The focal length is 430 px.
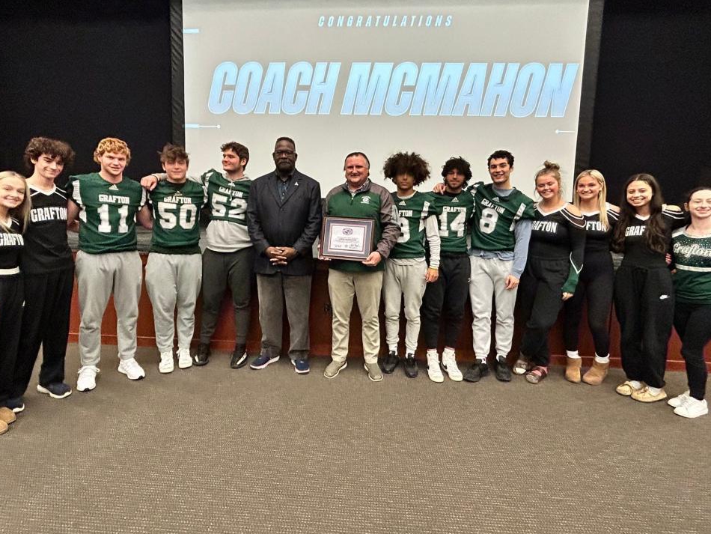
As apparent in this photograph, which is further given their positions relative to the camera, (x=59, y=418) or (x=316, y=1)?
(x=316, y=1)

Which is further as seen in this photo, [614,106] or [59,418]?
[614,106]

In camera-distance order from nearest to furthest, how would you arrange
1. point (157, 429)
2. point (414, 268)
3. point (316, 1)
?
point (157, 429)
point (414, 268)
point (316, 1)

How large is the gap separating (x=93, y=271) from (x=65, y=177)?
8.26 feet

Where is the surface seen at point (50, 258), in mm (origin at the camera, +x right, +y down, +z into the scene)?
(-1687, -48, 2317)

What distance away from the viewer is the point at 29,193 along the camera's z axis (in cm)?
217

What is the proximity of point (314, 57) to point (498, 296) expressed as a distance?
2.85 meters

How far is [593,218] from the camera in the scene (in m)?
2.85

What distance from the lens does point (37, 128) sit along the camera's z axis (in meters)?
4.58

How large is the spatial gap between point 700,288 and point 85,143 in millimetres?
5540

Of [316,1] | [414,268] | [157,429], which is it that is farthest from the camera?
[316,1]

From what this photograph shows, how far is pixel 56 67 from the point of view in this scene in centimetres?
445

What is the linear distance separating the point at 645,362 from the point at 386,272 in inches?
66.7

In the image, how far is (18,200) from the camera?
202 centimetres

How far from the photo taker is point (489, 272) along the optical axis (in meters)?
3.00

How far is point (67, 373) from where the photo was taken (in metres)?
2.91

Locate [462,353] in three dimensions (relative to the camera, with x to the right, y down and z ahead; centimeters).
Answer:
(82, 66, 338)

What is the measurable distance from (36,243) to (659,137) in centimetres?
520

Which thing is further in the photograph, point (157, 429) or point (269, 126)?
point (269, 126)

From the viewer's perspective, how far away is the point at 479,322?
3.06m

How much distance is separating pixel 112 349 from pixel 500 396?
289cm

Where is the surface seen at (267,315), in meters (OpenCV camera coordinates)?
(-0.64, 0.34, 3.09)

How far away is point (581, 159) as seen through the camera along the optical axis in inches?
163
